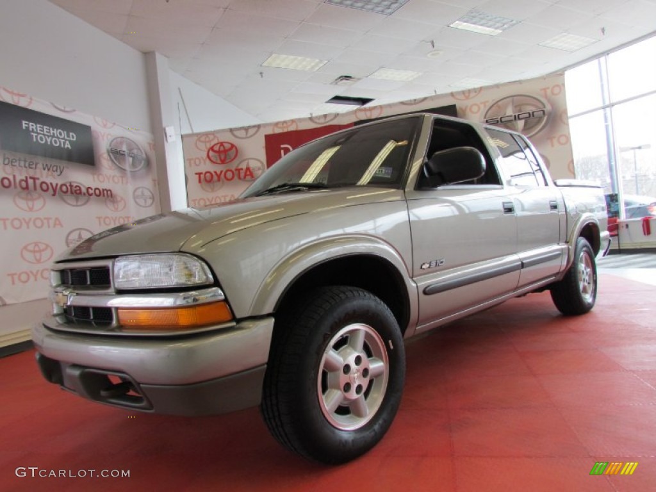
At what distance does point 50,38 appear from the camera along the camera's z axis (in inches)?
214

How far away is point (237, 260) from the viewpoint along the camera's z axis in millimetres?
1363

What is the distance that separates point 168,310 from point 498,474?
4.29 feet

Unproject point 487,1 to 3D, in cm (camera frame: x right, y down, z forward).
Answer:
(264, -406, 691)

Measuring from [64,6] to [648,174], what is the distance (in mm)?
11940

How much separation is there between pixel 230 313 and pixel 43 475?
1291 mm

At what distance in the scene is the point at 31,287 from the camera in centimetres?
457

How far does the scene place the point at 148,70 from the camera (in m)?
7.43

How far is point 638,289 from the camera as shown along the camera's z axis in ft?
15.5

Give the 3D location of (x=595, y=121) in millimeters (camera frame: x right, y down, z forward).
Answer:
(6781, -3159, 10547)

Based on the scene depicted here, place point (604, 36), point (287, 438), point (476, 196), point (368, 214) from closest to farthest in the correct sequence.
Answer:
point (287, 438) < point (368, 214) < point (476, 196) < point (604, 36)

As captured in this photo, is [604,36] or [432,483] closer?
[432,483]

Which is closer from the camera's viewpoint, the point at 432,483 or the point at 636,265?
the point at 432,483

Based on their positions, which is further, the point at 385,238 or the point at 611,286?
the point at 611,286

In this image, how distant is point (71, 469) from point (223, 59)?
8040 millimetres

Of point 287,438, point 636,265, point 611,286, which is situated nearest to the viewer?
point 287,438

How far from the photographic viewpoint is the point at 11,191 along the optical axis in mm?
4422

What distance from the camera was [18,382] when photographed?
128 inches

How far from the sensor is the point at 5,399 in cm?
287

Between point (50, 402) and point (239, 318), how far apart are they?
2187 mm

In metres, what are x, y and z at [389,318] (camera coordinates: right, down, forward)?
(0.26, 0.31, 1.77)

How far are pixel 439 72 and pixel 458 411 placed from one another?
9829 millimetres

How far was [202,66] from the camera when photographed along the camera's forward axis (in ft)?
27.9
